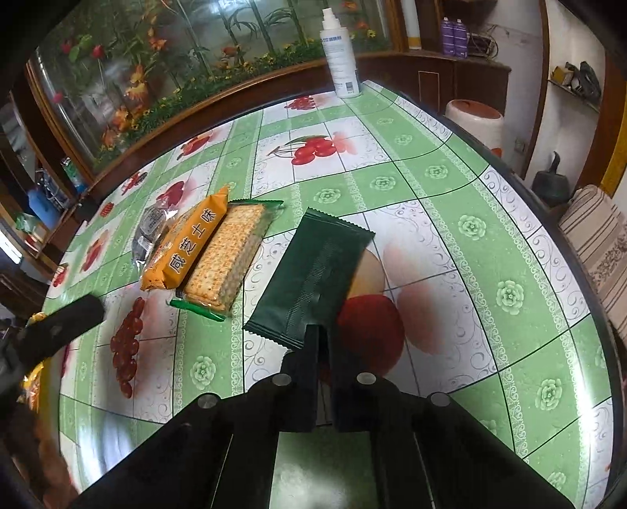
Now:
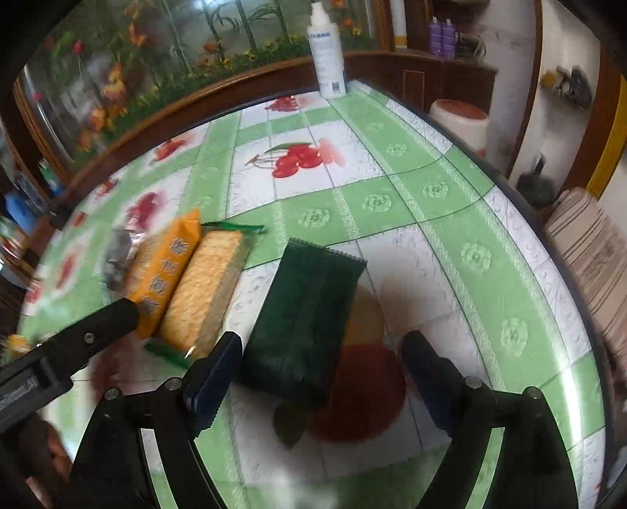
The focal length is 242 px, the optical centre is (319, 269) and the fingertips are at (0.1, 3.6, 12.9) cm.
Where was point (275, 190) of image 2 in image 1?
[293, 174]
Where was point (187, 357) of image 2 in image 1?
[209, 308]
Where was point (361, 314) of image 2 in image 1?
[365, 271]
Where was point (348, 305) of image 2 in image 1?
[353, 264]
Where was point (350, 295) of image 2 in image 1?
[356, 257]
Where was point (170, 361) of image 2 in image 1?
[192, 313]
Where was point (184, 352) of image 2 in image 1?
[206, 304]
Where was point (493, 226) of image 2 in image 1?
[488, 201]
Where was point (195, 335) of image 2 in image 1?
[218, 287]
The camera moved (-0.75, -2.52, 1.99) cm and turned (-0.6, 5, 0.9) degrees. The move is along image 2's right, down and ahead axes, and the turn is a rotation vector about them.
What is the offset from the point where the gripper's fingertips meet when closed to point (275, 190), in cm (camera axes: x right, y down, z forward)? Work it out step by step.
Match in image 1: (293, 174)
Lens distortion: too large to triangulate
Estimated depth ≈ 19.6 cm
Right of the camera ≈ -3.8 cm
Down from the camera ≈ -6.8 cm
From the fingertips = (right, down, depth) - fingertips = (-3.8, -6.8, 19.6) - (0.1, 3.6, 12.9) = (-3.9, -10.4, 6.7) cm
Would closing now pinch that exact spot? no
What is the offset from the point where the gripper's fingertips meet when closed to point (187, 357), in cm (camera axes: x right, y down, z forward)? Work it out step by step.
Match in image 1: (209, 308)
Lens distortion: too large to triangulate
Estimated depth ≈ 11.2 cm
Right of the camera ≈ -7.3 cm
Down from the camera ≈ 4.9 cm
From the fingertips = (right, down, depth) - fingertips = (-7.3, 4.9, 11.2) - (0.1, 3.6, 12.9) = (-7.4, 1.3, -1.7) cm
Would closing now pinch that exact spot? no
